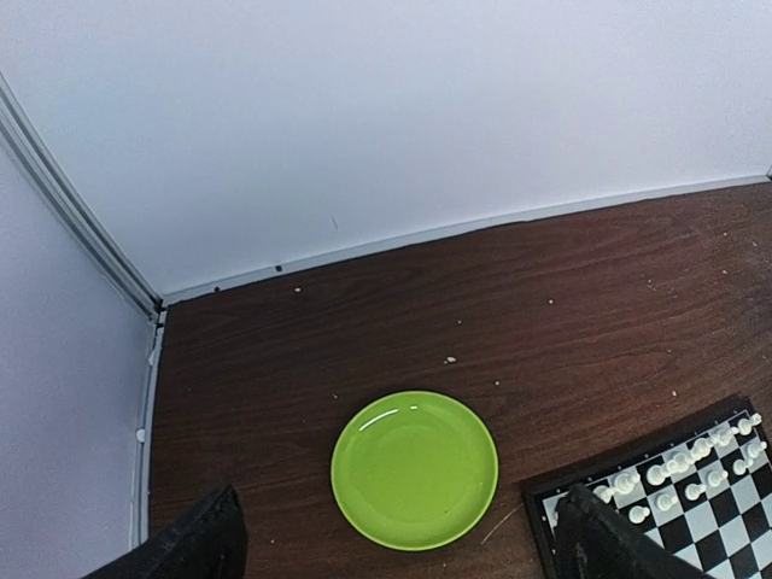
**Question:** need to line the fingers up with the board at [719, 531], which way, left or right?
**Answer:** Right.

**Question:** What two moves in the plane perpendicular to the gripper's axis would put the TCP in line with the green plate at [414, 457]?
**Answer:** 1.3 cm right, 19.3 cm down.

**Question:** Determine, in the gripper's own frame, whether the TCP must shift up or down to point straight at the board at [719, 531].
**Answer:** Down.

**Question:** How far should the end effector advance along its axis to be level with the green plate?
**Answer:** 20.4 cm.

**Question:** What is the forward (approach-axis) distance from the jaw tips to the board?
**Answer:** 8.3 cm.

